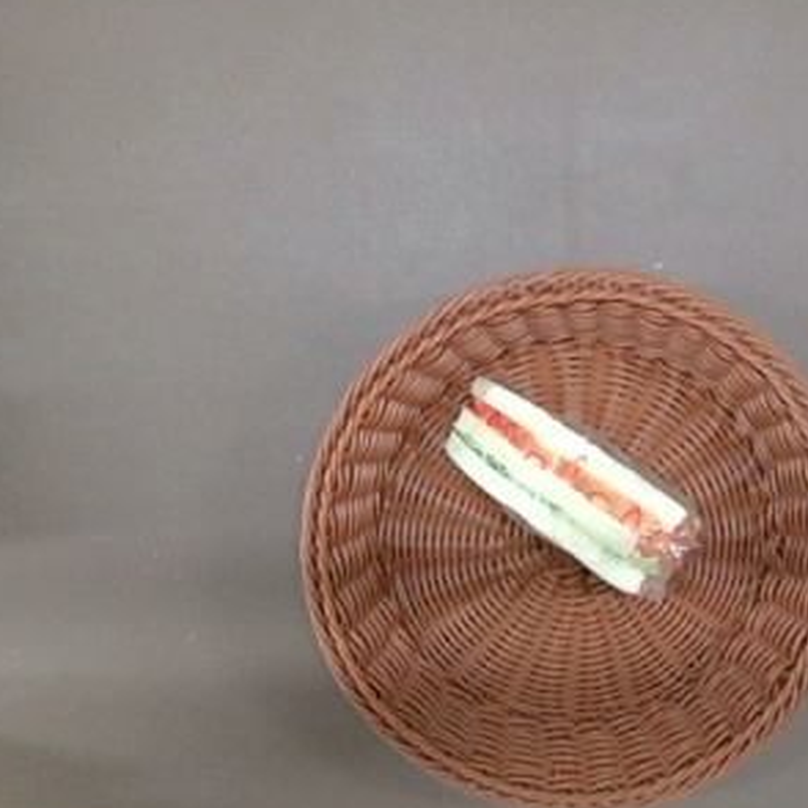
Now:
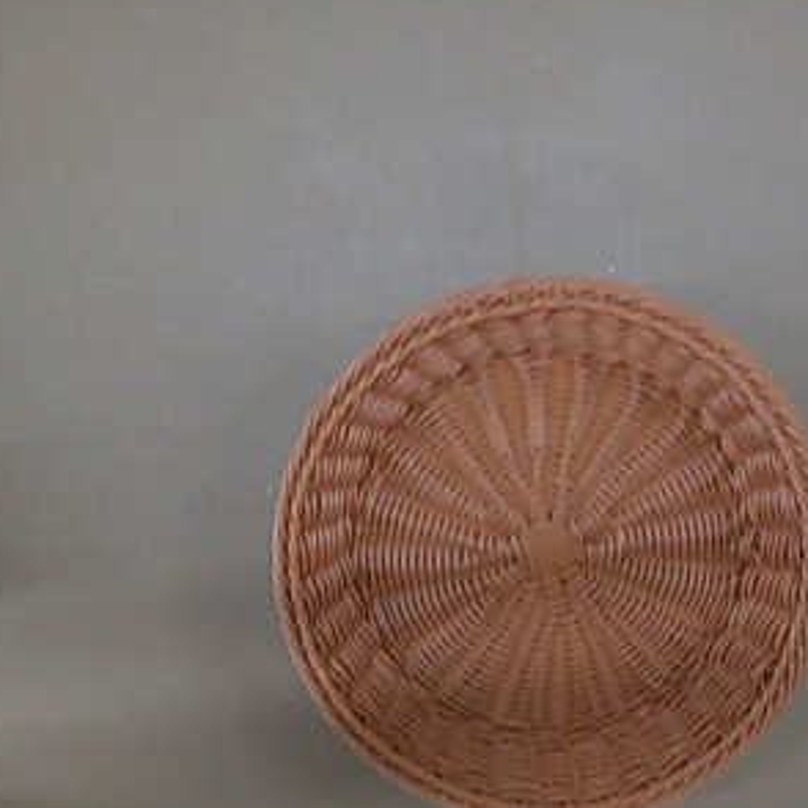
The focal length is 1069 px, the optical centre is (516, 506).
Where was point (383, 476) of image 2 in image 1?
[415, 453]
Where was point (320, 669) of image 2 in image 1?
[339, 639]
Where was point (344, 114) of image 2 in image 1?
[405, 88]
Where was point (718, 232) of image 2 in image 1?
[768, 236]
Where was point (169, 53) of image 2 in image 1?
[235, 14]
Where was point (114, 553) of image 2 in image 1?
[140, 509]
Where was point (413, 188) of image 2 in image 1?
[468, 168]
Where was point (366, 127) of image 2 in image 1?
[426, 104]
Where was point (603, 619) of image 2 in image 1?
[621, 612]
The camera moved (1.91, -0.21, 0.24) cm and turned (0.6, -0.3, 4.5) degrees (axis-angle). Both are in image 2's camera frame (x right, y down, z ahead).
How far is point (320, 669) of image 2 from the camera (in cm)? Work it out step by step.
Match in image 1: (339, 639)
Lens distortion: small
Corrected for the turn = (339, 639) rotated by (-0.6, 0.3, -4.5) degrees = (356, 664)
Parallax in x = 356 − 320 = 36 px
Pixels from centre = 356 − 516 = -160 px
Depth = (focal length × move right − pixels from centre × move ahead) ÷ parallax = (1069 × 1.91 − (-160) × 0.24) ÷ 36 = (2041.79 − (-38.4)) ÷ 36 = 2080.19 ÷ 36 = 57.8 cm
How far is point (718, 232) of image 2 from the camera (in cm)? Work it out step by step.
Match in image 1: (768, 236)
Lens distortion: small
Corrected for the turn = (768, 236) rotated by (-0.6, 0.3, -4.5) degrees = (752, 228)
Parallax in x = 752 − 718 = 34 px
Pixels from centre = 752 − 516 = 236 px
Depth = (focal length × move right − pixels from centre × move ahead) ÷ parallax = (1069 × 1.91 − 236 × 0.24) ÷ 34 = (2041.79 − 56.64) ÷ 34 = 1985.15 ÷ 34 = 58.4 cm
